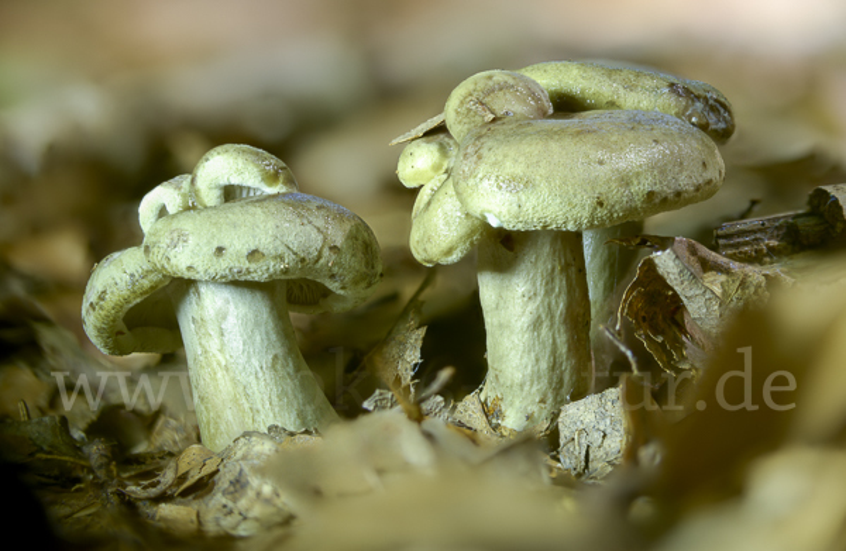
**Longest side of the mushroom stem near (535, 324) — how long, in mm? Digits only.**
47

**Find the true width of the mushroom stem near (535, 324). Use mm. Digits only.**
25

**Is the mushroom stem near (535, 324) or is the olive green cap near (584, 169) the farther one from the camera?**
mushroom stem

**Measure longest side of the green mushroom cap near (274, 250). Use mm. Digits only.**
49

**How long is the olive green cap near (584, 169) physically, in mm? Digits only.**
51

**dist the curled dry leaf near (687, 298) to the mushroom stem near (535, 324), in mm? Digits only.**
40

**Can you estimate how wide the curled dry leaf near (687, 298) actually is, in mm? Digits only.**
35

